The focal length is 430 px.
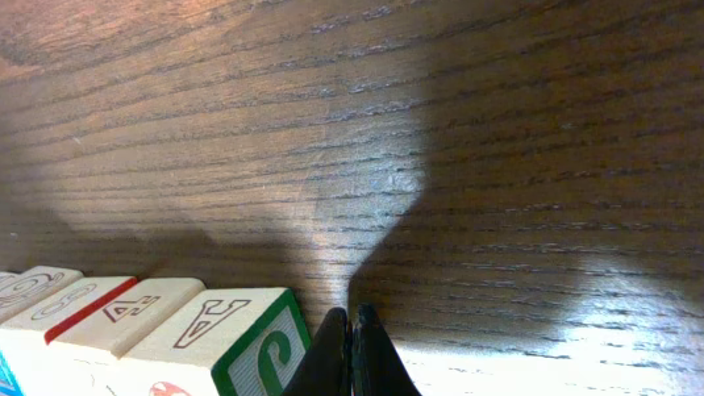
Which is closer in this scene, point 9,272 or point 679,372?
point 679,372

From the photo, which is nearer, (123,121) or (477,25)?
(477,25)

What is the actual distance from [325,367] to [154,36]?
79mm

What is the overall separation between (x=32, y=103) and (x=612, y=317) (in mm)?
156

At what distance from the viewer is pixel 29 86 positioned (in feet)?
0.395

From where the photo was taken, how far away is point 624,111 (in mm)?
62

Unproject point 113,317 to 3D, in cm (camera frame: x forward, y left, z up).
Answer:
(10.9, 6.1, -3.1)

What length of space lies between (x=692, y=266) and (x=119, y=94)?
0.406 ft

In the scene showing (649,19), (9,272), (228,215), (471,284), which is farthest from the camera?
(9,272)

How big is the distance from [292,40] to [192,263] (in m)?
0.070

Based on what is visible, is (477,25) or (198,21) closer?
(477,25)

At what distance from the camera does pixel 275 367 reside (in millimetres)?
97

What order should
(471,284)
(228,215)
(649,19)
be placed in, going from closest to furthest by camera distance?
1. (649,19)
2. (471,284)
3. (228,215)

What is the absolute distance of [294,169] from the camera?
91 mm

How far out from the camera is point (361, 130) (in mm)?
81

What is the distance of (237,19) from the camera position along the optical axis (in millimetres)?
83

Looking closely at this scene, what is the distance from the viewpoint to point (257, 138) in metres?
0.092

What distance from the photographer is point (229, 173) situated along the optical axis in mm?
100

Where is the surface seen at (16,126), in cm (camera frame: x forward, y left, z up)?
(13.1, 10.6, 2.2)

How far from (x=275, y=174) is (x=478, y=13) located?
0.170ft

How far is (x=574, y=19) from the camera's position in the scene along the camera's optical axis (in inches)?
2.38

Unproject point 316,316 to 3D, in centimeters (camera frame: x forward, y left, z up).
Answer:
(10.5, 0.9, -2.9)

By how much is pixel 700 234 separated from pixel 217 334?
8.9cm
